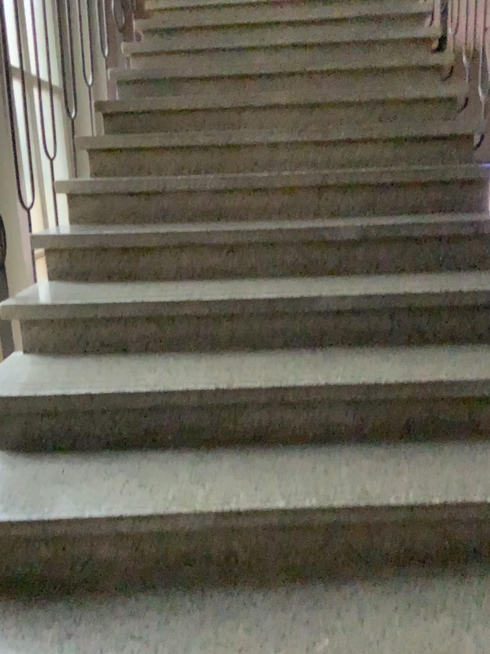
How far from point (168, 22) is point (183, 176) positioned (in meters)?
1.74

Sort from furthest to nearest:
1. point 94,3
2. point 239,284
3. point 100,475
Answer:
point 94,3 > point 239,284 > point 100,475

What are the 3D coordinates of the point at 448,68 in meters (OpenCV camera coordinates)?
(0.96, -1.22, 3.10)

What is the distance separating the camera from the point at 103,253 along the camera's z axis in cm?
214

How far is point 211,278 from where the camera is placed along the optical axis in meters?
2.08

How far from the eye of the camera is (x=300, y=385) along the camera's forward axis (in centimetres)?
160

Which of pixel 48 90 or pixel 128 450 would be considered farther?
pixel 48 90

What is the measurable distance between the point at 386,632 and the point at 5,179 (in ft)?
5.67

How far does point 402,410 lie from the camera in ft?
5.21

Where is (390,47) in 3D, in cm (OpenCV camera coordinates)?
(73, -141, 332)

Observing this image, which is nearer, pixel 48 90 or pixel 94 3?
pixel 48 90

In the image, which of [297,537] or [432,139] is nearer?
[297,537]

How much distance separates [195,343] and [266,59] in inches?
80.4

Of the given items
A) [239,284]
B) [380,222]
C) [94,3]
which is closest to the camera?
[239,284]

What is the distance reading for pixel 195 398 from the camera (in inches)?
61.9

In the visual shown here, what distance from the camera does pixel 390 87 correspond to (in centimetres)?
303

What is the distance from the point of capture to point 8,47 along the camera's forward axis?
245 cm

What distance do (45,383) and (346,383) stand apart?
0.76 m

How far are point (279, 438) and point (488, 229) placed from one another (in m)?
1.04

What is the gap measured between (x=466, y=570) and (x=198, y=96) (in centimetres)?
244

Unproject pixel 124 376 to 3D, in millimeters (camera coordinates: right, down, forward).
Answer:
(-310, 129, 1672)

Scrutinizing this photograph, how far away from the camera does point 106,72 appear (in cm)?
321

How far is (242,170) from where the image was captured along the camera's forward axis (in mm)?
2491
